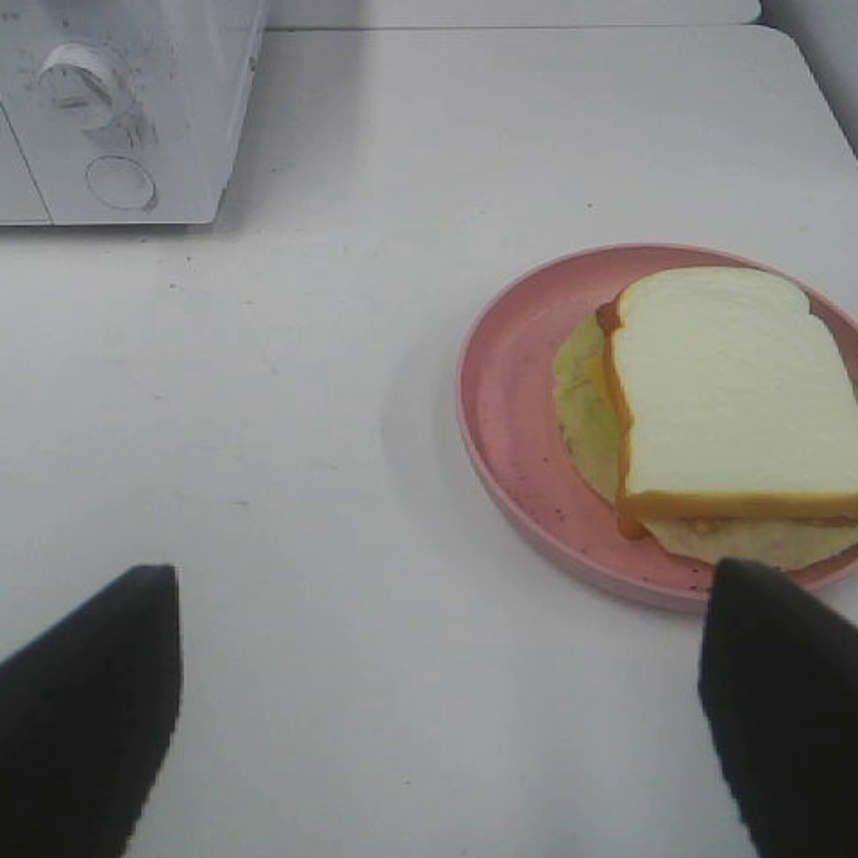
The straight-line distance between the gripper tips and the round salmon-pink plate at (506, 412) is 0.307 m.
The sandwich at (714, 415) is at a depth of 0.369 m.
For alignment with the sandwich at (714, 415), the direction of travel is right.
